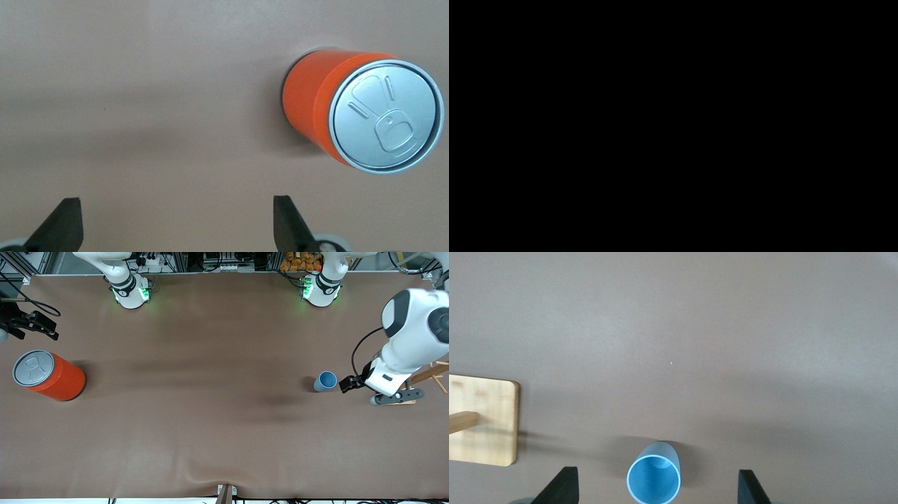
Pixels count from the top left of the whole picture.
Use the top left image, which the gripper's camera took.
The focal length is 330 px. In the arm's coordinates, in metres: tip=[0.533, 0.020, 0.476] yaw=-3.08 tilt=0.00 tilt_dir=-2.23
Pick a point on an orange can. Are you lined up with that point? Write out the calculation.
Orange can: at (361, 109)
Where the gripper would land: (190, 86)
Gap right in the picture ≈ 0.244 m
Gap up in the picture ≈ -0.015 m
Picture right, in the arm's axes = (cos(yaw), sin(yaw)) = (cos(-3.08), sin(-3.08)) = (-0.998, -0.062)
Picture up, in the arm's axes = (-sin(yaw), cos(yaw)) = (0.062, -0.998)
Move = gap right × picture right + gap up × picture up = 0.244 × (-0.998, -0.062) + (-0.015) × (0.062, -0.998) = (-0.244, 0.000) m
Goal = tip + move = (0.533, 0.020) + (-0.244, 0.000) = (0.289, 0.020) m
Length of the move = √((-0.244)² + 0.000²) = 0.244 m
Lined up (within 0.02 m)? 0.244 ≥ 0.02, so no
